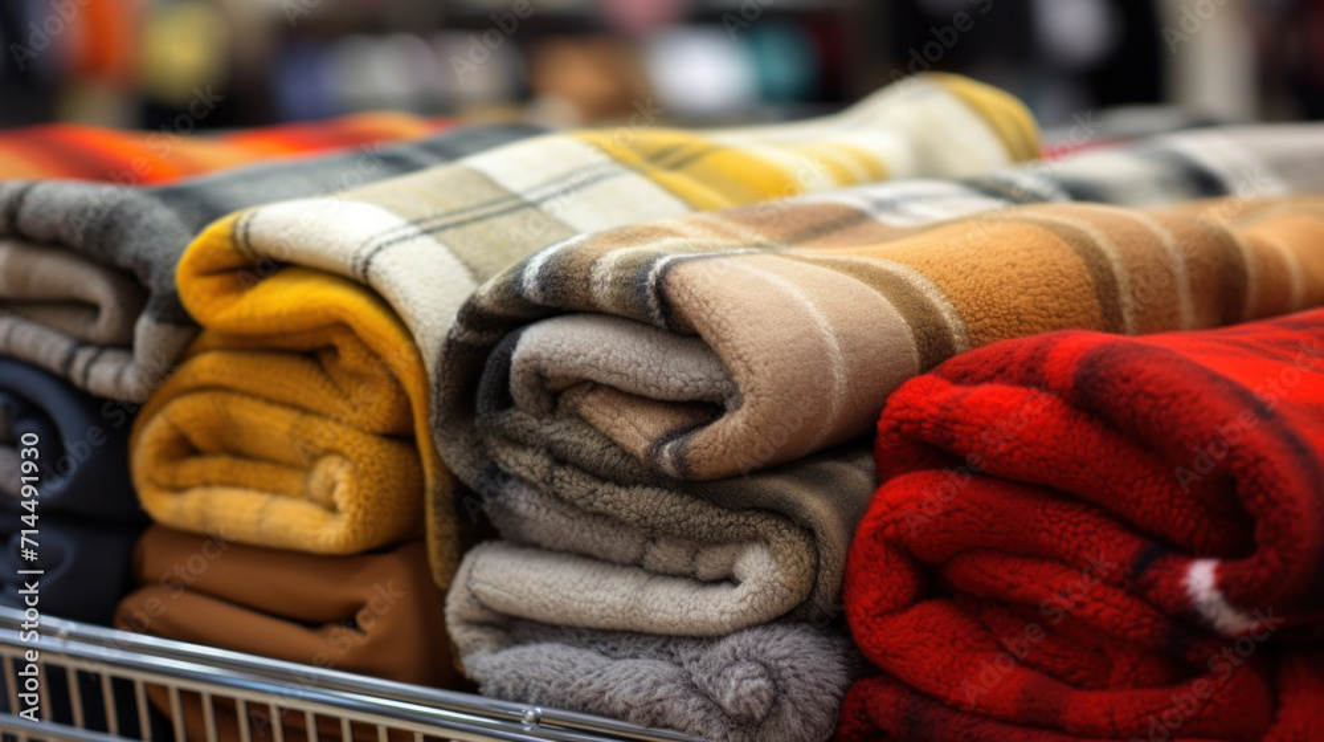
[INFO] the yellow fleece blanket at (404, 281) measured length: 0.420 meters
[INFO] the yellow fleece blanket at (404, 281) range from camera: 0.770 meters
